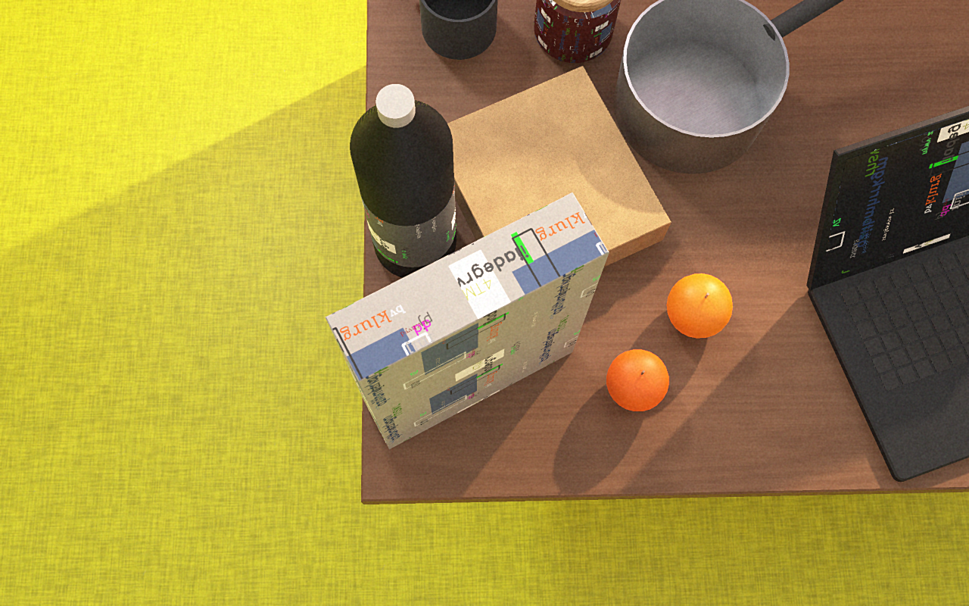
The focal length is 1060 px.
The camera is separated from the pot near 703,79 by one hundred eighteen centimetres.
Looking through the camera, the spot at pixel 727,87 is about one hundred eighteen centimetres away.
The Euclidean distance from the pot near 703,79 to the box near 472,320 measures fifty-four centimetres.
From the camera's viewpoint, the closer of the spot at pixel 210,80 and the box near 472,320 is the box near 472,320.
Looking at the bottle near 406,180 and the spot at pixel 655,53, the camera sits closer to the bottle near 406,180.
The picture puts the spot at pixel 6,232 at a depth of one hundred eighty centimetres.
